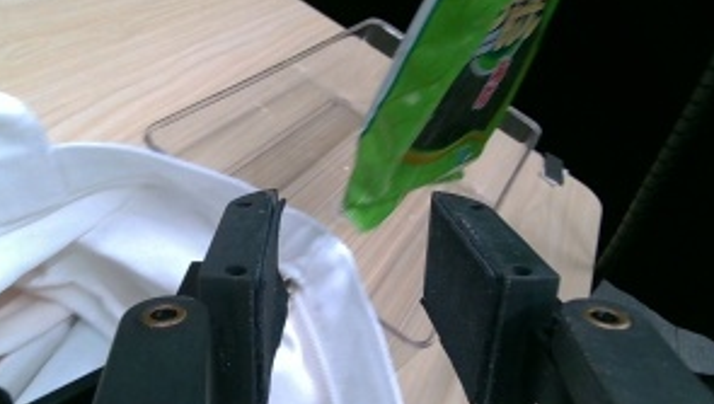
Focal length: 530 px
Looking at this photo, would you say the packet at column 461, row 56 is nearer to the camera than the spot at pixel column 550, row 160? Yes.
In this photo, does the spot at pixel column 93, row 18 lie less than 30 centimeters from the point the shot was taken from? No.
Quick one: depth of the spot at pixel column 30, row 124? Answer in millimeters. 159 millimeters.
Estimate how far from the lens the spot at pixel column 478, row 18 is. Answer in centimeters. 15.3 centimeters.
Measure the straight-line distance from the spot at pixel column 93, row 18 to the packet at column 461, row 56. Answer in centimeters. 35.6 centimeters.
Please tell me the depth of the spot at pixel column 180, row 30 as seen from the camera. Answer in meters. 0.444 meters.
